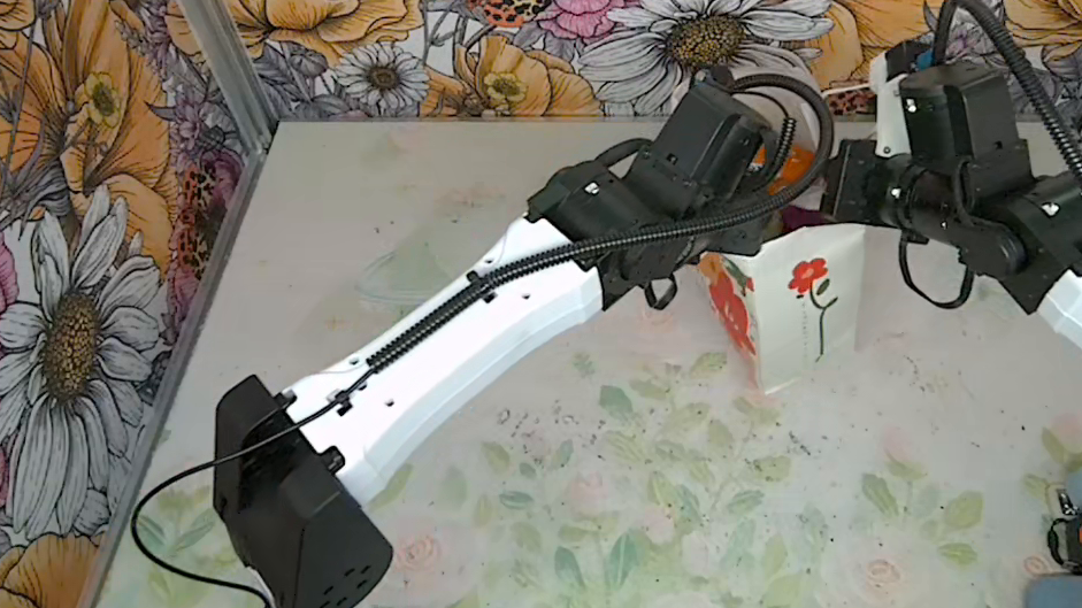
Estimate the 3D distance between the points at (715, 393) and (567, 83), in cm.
48.8
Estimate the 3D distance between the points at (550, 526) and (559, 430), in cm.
10.3
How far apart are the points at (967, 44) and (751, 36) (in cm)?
29.7
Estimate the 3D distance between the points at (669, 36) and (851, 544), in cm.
65.3
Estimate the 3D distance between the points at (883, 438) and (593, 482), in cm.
31.3
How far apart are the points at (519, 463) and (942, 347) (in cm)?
50.4
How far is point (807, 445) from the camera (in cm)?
93.2
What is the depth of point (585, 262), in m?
0.51
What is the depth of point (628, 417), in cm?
94.8
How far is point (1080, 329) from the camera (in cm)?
51.5
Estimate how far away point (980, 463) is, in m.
0.93
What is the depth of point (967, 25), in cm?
116.1
